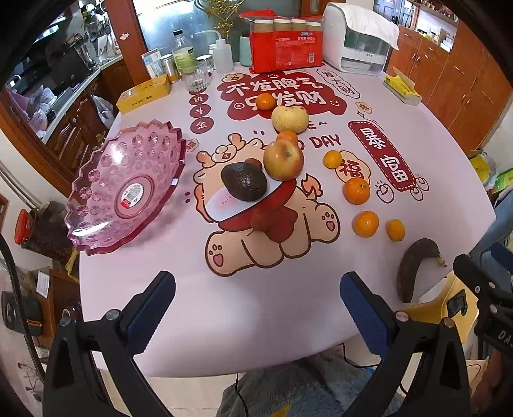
### gripper aperture needed for the red-yellow apple at (x=284, y=159) in mm?
About 63 mm

### The red-yellow apple at (x=284, y=159) is how far from the camera in mm?
About 279 mm

### Give me the width of the dark avocado at (x=244, y=180), please. (Unit: mm)
About 57 mm

### checking depth order, the yellow box at (x=157, y=87) or the dark avocado at (x=244, y=180) nearer the camera?
The dark avocado

